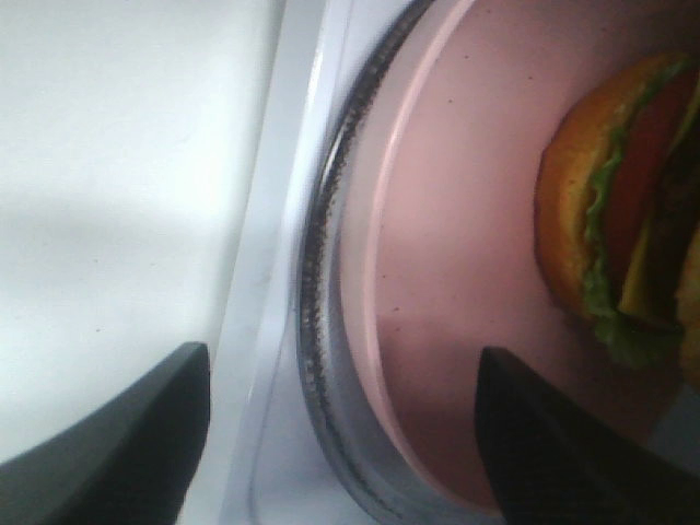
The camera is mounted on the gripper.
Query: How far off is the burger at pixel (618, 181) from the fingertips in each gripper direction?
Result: right 9.0 centimeters, up 2.6 centimeters and forward 7.5 centimeters
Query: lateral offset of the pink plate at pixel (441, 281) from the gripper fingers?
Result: right 3.2 centimeters
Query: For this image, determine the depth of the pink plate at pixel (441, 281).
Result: roughly 18.4 centimeters
